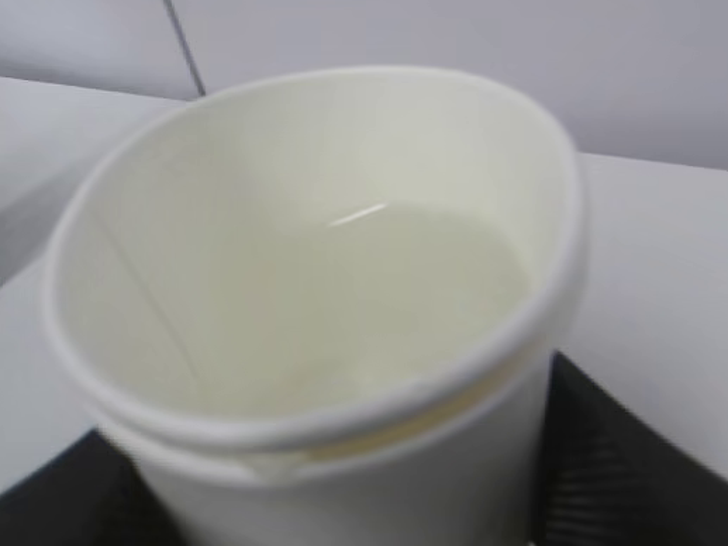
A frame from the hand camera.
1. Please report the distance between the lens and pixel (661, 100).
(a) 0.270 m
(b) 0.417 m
a
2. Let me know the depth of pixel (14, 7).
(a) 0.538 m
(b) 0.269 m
a
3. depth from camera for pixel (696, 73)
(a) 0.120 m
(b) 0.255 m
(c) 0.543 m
b
